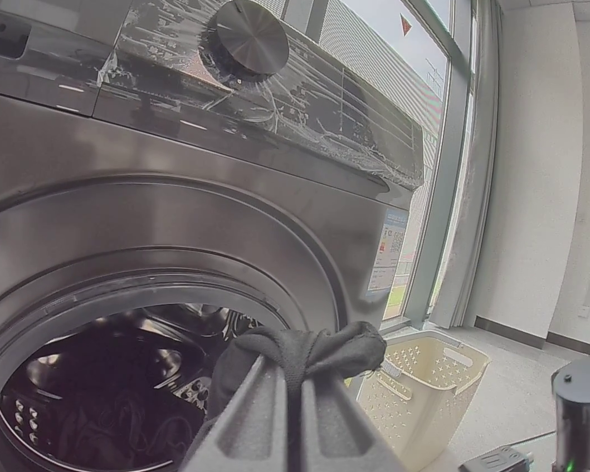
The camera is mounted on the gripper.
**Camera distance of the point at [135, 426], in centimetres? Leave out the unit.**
33.2

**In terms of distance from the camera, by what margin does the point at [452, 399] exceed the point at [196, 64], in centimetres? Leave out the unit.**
49.8

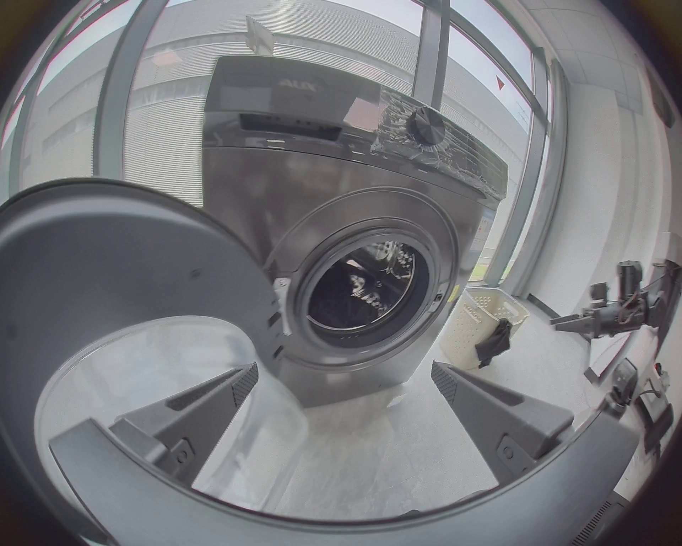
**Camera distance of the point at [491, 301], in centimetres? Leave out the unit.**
88.4

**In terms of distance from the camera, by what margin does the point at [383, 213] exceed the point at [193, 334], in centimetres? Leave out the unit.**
16.4

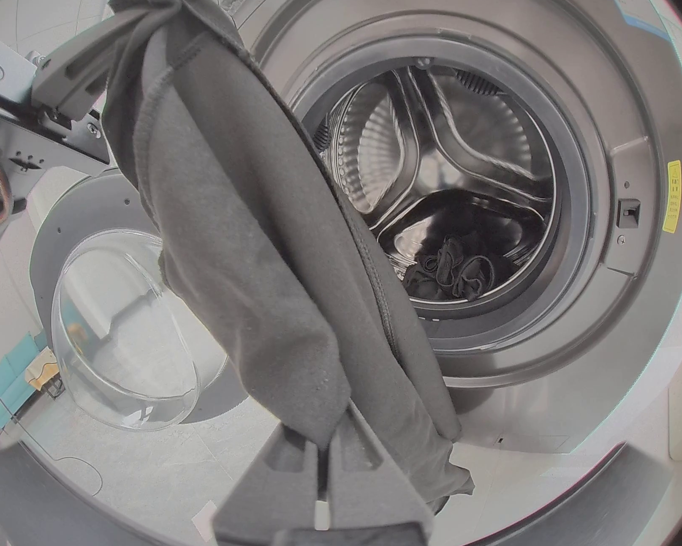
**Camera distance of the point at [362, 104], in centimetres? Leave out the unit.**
39.2

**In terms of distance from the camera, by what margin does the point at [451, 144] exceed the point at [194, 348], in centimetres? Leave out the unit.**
12.9

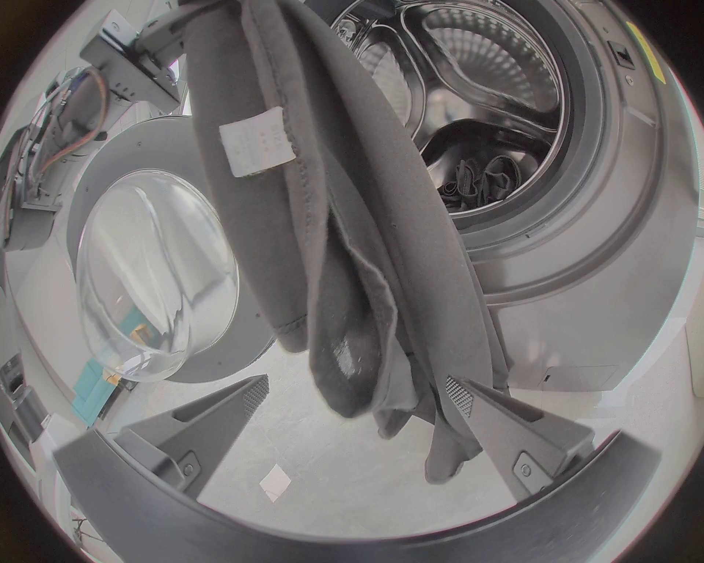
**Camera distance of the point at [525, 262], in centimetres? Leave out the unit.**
14.2

